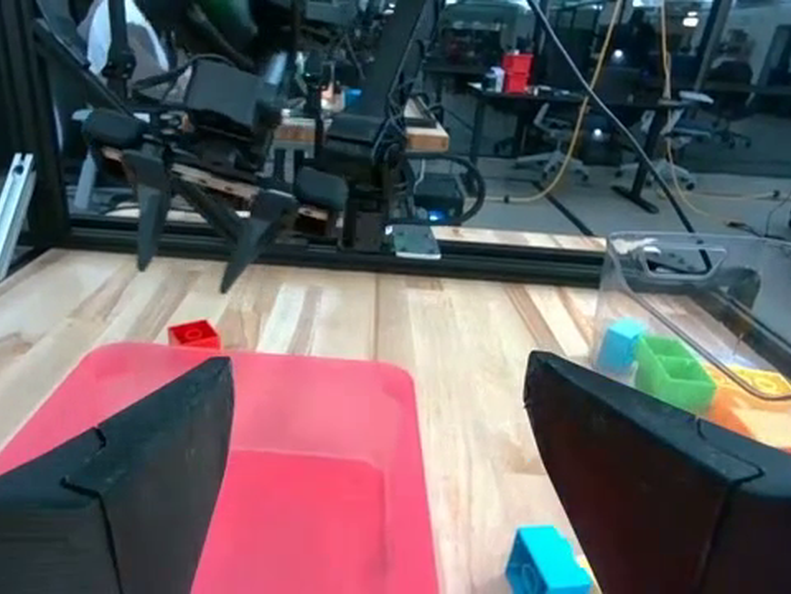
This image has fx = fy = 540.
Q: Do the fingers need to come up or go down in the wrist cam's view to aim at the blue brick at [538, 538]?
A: down
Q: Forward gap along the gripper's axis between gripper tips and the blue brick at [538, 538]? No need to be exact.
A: 97 millimetres
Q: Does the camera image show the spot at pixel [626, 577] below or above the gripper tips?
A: below
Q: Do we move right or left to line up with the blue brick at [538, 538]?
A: right
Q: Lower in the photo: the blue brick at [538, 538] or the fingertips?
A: the blue brick at [538, 538]
